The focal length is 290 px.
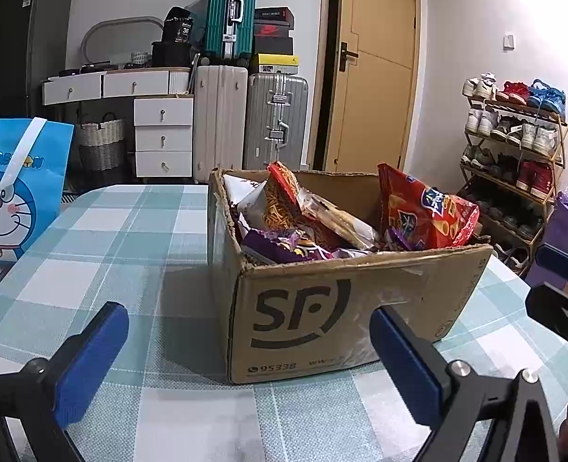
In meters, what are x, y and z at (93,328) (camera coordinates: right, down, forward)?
(-0.062, 0.034, 0.077)

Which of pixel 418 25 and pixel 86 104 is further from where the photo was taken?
pixel 418 25

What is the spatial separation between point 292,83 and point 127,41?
59.69 inches

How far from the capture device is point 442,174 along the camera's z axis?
8.733 ft

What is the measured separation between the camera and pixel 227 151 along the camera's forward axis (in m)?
2.191

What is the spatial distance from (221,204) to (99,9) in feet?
9.312

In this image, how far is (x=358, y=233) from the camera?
0.876 ft

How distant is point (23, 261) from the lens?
0.308 metres

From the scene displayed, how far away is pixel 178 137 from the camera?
6.650 feet

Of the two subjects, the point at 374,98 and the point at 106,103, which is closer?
the point at 106,103

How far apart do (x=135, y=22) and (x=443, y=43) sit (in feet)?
10.205

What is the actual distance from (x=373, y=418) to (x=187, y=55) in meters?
2.377

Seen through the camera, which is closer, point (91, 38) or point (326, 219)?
point (326, 219)

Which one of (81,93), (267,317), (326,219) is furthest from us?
(81,93)

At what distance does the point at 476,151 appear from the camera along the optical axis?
6.245 feet

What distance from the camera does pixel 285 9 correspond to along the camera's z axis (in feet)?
6.434

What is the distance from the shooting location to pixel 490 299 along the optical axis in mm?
387

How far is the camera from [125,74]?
1.685 meters

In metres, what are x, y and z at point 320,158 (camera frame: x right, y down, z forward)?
(0.387, -0.750, 2.954)

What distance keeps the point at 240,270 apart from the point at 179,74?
216.8 cm

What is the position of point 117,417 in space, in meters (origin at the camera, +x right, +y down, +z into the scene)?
(-0.130, 0.157, 0.173)

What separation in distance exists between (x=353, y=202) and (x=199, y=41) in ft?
7.421

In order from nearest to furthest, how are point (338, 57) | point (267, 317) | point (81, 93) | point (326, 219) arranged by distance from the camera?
point (267, 317) → point (326, 219) → point (81, 93) → point (338, 57)
